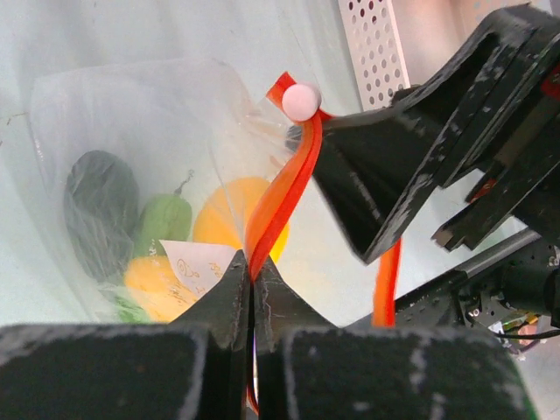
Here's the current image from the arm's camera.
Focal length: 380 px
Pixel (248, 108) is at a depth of 37.6 centimetres.
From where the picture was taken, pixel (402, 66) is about 36.4 centimetres away.
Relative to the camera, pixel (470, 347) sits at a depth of 3.4 centimetres.
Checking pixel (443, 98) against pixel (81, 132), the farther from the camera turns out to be pixel (81, 132).
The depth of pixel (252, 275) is 11.4 centimetres.
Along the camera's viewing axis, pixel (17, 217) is 30.0 centimetres out.
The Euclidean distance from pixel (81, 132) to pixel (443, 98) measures 30.3 centimetres.
